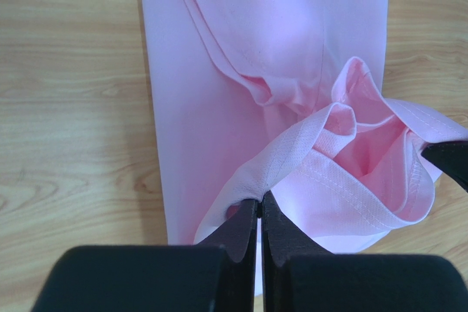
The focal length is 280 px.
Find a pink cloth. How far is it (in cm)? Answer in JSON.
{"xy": [277, 120], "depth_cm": 24.3}
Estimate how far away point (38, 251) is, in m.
0.198
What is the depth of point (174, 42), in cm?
19.4
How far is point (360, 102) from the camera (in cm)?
19.2
